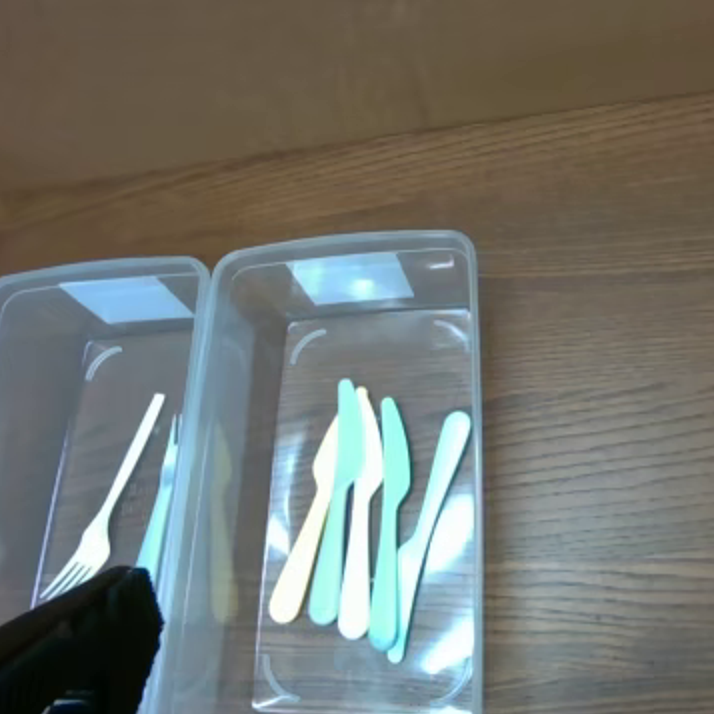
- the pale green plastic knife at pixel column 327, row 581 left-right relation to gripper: left
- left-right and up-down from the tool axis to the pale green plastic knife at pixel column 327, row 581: 9.2 cm to the left and 26.0 cm down
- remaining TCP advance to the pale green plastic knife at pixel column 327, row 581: 27.4 cm
